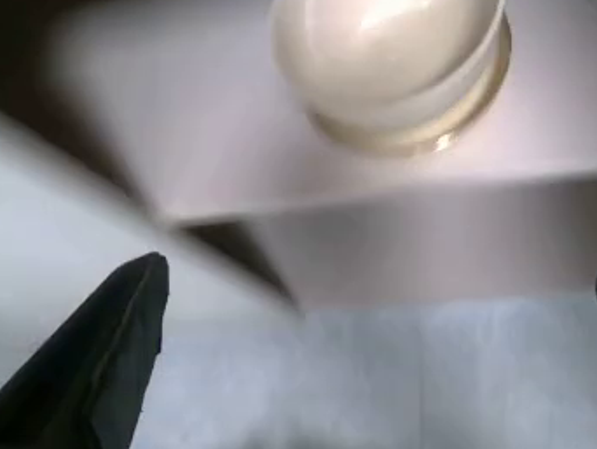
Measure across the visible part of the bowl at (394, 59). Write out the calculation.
Real span: about 14.2 cm
Edge pixels: (276, 59), (498, 59)
Span in the image = 498 - 276 = 222 px
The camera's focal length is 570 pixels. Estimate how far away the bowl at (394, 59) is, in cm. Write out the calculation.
Depth = focal length * real span / span in the image = 570 * 14.2 / 222 = 36.5 cm
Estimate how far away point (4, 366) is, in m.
0.79
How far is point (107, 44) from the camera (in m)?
0.51
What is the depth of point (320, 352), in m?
0.82
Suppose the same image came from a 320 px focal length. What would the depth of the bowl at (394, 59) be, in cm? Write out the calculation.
Depth = focal length * real span / span in the image = 320 * 14.2 / 222 = 20.5 cm
